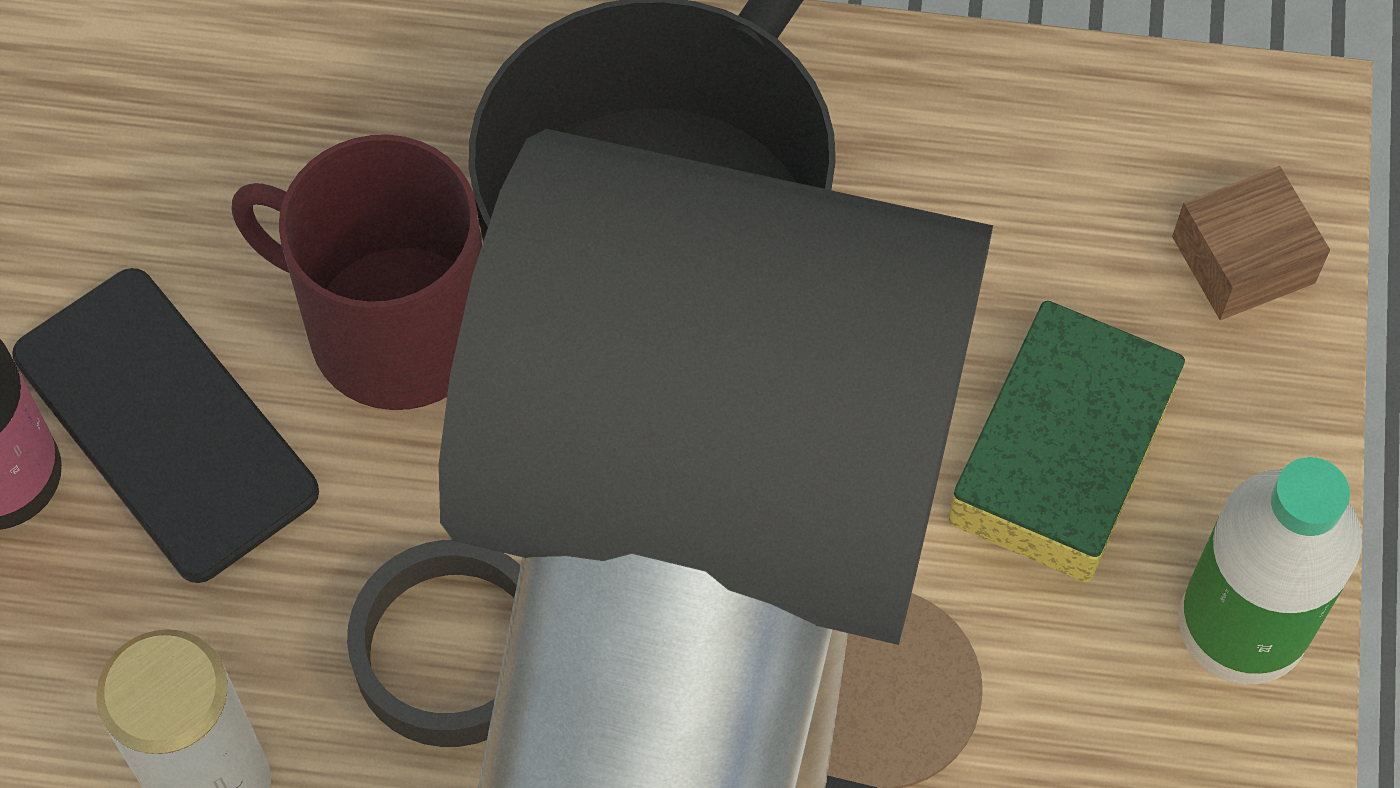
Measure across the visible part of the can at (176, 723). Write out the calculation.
Physical size ≈ 5.2 cm
Opposite edges: (119, 750), (237, 696)
Apparent size = sqrt((237 - 119)^2 + (750 - 696)^2) = 130 px
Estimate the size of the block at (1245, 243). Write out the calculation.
Physical size ≈ 6.2 cm
Opposite edges: (1189, 266), (1311, 218)
Apparent size = sqrt((1311 - 1189)^2 + (266 - 218)^2) = 131 px
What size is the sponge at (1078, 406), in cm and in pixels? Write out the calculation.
Physical size ≈ 11.7 cm
Opposite edges: (1015, 552), (1113, 327)
Apparent size = sqrt((1113 - 1015)^2 + (552 - 327)^2) = 245 px
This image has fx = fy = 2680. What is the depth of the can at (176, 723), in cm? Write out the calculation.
Depth = focal length * physical size / apparent size = 2680 * 5.2 / 130 = 107.2 cm
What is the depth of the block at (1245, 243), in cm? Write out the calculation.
Depth = focal length * physical size / apparent size = 2680 * 6.2 / 131 = 126.8 cm
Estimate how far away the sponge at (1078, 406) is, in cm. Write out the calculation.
Depth = focal length * physical size / apparent size = 2680 * 11.7 / 245 = 128.0 cm
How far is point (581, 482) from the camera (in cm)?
57.0
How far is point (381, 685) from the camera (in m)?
1.20
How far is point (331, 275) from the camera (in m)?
1.31
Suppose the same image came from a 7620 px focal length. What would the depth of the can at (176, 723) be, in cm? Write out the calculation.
Depth = focal length * physical size / apparent size = 7620 * 5.2 / 130 = 304.8 cm
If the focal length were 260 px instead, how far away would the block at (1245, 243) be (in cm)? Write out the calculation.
Depth = focal length * physical size / apparent size = 260 * 6.2 / 131 = 12.3 cm
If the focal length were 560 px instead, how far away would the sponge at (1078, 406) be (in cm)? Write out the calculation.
Depth = focal length * physical size / apparent size = 560 * 11.7 / 245 = 26.7 cm
